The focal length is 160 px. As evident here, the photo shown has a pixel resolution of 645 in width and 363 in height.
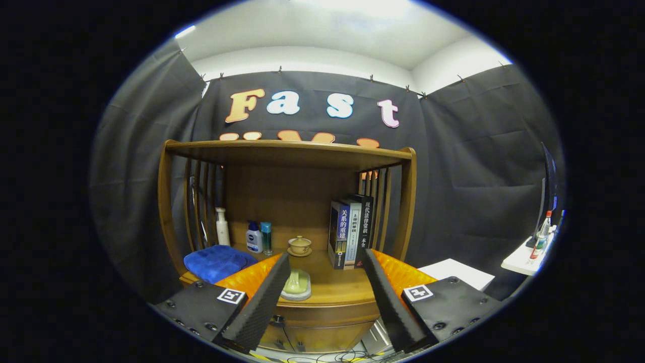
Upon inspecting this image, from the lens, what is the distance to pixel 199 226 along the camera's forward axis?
38.5cm

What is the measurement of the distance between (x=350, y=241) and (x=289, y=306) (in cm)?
28.4

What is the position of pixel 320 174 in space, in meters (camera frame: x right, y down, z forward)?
(-0.026, -0.061, 0.649)

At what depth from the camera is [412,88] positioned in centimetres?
118.5

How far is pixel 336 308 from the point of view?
279 millimetres

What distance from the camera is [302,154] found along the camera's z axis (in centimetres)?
35.6

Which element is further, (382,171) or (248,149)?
(382,171)

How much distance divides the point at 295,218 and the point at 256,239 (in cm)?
18.3

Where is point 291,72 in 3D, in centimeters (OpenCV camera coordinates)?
(-26.8, -97.3, 90.1)

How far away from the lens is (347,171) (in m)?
0.664

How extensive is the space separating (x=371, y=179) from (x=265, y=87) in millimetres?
1013

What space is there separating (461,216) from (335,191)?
94.4cm

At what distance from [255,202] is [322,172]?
0.300 metres

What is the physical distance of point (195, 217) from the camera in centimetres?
37.9

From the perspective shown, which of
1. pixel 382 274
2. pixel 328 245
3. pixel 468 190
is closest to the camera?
pixel 382 274

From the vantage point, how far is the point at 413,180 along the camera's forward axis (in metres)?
0.310

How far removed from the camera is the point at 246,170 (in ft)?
1.983

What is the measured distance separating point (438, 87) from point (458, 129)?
2.106 ft

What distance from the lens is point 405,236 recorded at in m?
0.297

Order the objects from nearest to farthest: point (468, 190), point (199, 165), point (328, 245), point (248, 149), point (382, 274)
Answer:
point (382, 274) < point (248, 149) < point (199, 165) < point (328, 245) < point (468, 190)

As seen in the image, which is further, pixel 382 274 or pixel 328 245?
pixel 328 245

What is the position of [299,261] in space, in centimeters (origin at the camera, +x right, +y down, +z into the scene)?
(-9.8, 29.6, 52.1)

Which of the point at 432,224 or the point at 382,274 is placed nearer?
the point at 382,274
